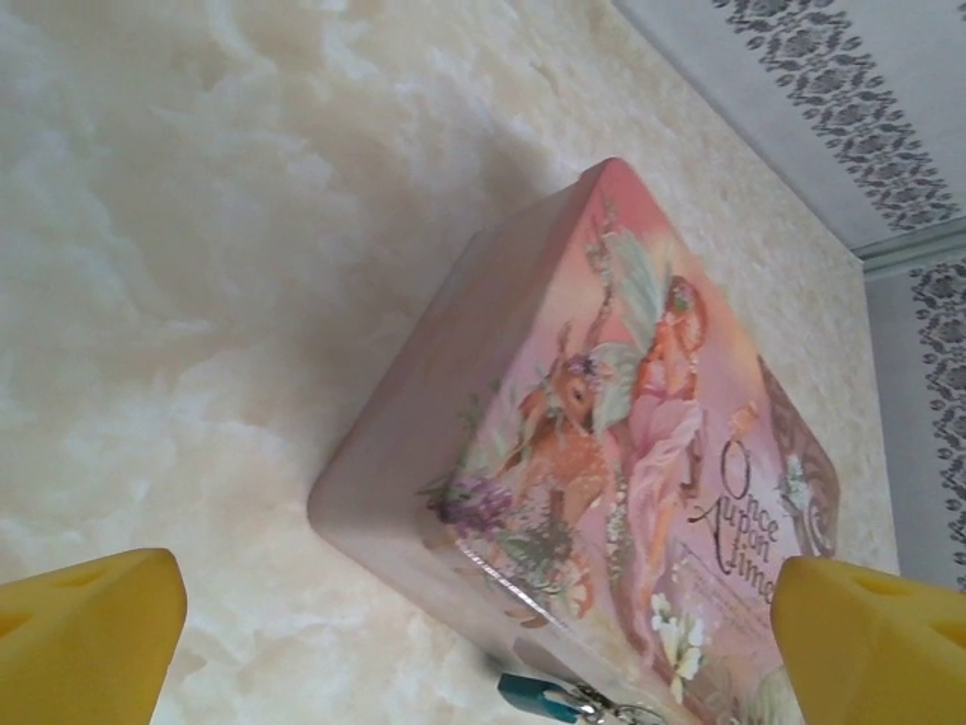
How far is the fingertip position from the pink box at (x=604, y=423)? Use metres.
approximately 0.120 metres
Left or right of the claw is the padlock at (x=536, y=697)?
right
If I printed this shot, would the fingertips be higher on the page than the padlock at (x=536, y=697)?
yes
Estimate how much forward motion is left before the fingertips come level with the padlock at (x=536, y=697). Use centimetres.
approximately 8.3 centimetres
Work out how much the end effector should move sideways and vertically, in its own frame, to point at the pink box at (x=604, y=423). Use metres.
right: 0.044 metres, down: 0.035 metres
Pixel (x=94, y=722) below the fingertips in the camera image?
yes
